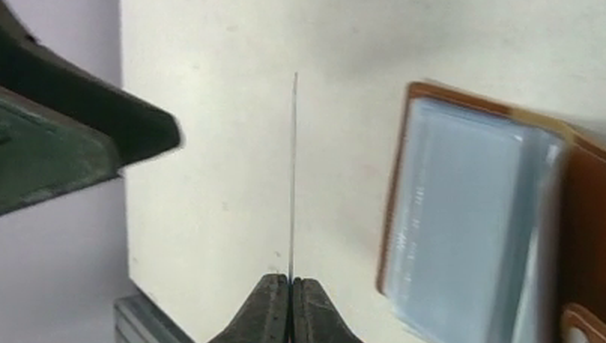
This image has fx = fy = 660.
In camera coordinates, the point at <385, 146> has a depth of 0.323m.
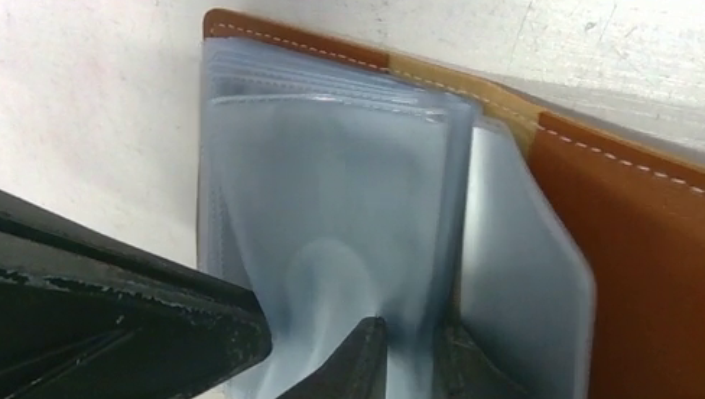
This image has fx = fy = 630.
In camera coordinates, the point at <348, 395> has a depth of 0.097m.
